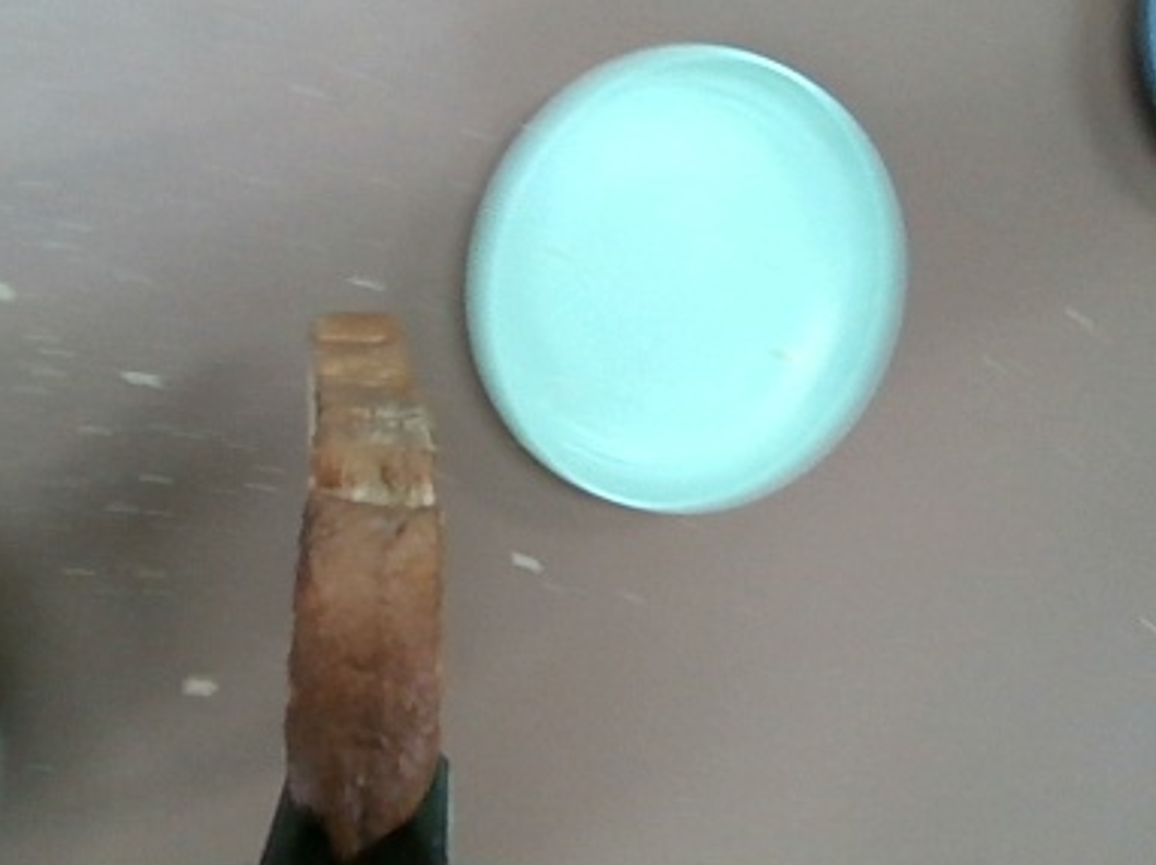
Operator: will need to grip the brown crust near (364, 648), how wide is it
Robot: 17 millimetres.
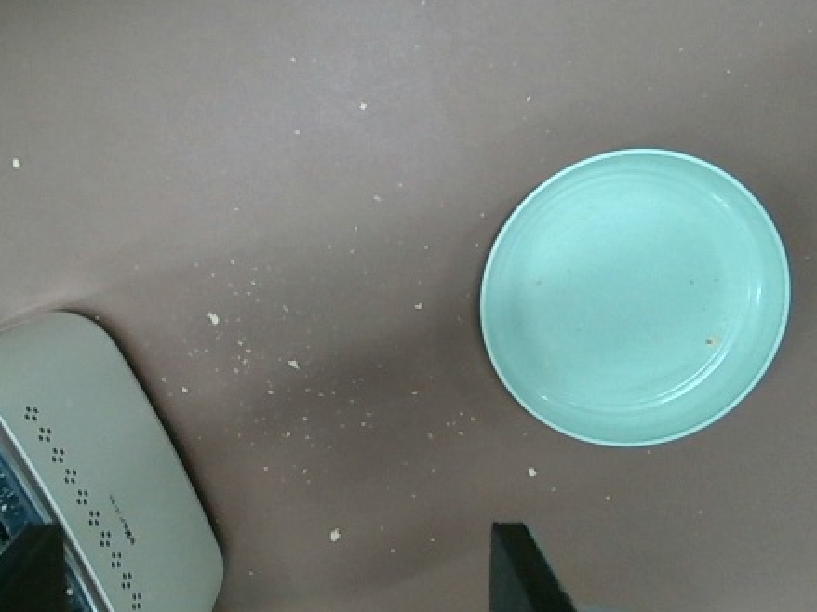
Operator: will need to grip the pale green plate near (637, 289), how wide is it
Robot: 198 millimetres.
